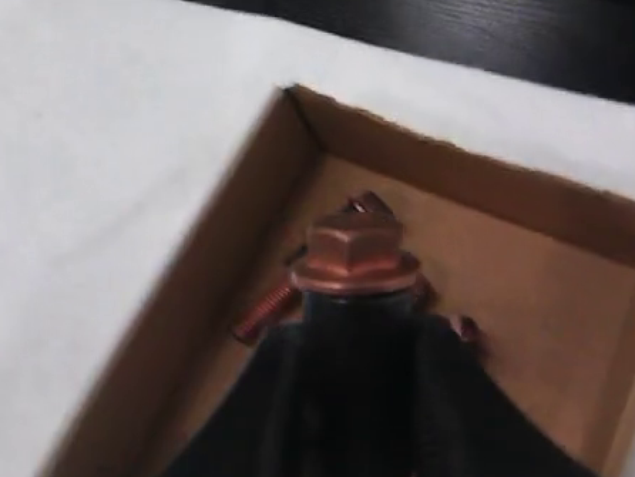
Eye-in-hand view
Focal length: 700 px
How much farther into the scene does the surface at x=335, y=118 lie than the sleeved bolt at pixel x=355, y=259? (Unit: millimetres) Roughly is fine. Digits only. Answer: 142
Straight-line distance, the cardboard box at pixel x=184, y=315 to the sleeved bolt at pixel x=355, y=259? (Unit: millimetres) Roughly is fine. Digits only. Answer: 153
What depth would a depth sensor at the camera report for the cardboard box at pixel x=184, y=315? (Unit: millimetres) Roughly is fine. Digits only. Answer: 242
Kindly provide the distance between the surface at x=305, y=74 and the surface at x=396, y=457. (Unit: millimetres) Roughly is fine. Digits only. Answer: 213
